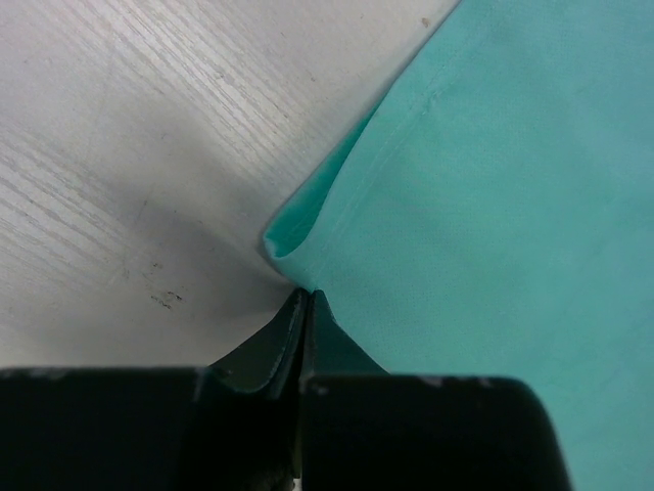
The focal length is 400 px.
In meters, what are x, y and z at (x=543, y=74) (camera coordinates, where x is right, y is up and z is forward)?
(0.089, 0.071, 0.161)

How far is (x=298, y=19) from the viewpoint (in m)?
0.124

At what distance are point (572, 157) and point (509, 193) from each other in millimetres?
37

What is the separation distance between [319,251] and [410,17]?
0.285 ft

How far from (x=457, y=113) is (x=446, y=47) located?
2.4 cm

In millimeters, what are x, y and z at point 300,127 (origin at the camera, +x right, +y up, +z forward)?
(-8, 41, 134)

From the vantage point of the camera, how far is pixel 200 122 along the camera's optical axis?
0.402 feet

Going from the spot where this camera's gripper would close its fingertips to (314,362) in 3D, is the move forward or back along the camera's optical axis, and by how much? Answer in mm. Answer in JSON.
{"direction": "back", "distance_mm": 69}

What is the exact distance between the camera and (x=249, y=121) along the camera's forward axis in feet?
0.418

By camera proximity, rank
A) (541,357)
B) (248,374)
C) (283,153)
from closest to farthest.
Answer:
(248,374) < (283,153) < (541,357)

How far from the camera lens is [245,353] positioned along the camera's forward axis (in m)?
0.086

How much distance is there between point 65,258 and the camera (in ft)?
0.391

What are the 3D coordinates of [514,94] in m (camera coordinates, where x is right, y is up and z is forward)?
(0.076, 0.062, 0.160)

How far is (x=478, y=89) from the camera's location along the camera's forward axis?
0.154 m

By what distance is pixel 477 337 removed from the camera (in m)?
0.192

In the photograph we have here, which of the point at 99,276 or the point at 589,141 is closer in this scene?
the point at 99,276

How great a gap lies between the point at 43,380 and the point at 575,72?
204mm

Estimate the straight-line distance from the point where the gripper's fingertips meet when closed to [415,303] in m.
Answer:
0.050

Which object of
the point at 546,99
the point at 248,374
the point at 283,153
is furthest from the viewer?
the point at 546,99

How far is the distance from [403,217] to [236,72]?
0.262ft

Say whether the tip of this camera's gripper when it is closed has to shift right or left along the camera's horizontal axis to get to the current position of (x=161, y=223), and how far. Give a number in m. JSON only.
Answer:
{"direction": "left", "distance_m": 0.046}

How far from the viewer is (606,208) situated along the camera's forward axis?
0.648 feet

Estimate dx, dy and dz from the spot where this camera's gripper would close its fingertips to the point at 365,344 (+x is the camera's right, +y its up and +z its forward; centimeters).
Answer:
(2.2, -2.2, 1.9)

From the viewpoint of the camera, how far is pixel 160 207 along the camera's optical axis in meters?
0.125

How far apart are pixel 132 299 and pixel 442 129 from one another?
0.416ft

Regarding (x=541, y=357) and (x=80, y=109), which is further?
(x=541, y=357)
